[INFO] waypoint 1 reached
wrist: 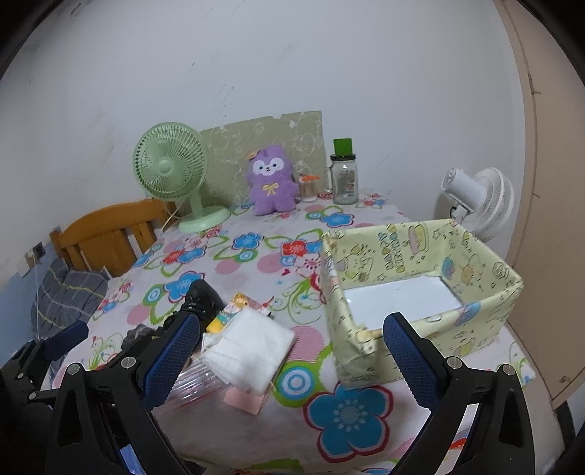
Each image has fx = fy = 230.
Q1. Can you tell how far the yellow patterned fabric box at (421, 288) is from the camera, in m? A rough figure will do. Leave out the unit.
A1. 0.28

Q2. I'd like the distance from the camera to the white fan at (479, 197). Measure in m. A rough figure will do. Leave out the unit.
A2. 0.54

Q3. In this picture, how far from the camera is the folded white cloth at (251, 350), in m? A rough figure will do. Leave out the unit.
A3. 0.20

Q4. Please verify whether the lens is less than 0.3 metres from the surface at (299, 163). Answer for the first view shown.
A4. no

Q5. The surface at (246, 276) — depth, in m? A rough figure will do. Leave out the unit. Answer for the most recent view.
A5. 0.39

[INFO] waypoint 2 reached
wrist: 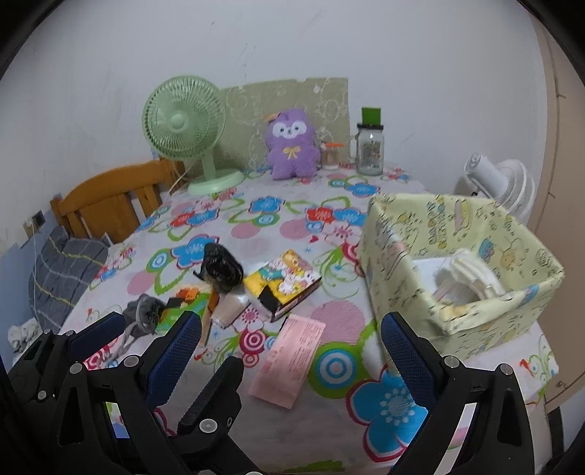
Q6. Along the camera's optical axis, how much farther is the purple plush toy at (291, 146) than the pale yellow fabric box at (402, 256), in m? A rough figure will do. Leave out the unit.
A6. 0.39

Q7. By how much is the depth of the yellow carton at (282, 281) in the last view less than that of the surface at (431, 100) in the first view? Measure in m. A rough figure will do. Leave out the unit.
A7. 0.32

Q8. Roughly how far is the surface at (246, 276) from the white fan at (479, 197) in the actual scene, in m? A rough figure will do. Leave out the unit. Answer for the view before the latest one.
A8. 0.75

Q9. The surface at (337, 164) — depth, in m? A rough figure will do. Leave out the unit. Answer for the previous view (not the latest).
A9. 0.57

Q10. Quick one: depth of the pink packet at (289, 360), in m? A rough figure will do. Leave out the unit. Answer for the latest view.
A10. 0.18

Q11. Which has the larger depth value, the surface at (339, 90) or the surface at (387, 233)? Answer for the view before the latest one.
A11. surface at (339, 90)

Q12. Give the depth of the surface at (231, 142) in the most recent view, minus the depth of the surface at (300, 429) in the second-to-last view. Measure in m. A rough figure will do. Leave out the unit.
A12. 0.48

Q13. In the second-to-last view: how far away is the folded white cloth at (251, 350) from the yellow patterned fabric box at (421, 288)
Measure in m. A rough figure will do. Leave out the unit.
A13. 0.24

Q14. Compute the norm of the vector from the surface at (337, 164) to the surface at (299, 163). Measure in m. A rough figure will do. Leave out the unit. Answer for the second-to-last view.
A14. 0.17

